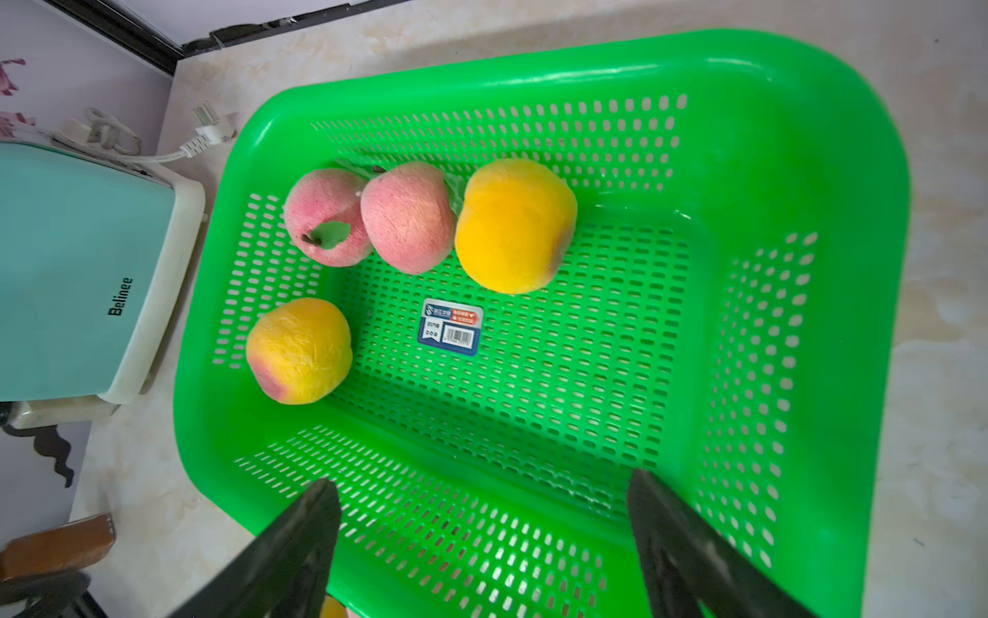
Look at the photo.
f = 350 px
* **the green basket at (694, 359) offset from the gripper tips along pointing direction:** 10.7 centimetres
* **the green basket side-to-side offset from the gripper axis:** 12.5 centimetres right
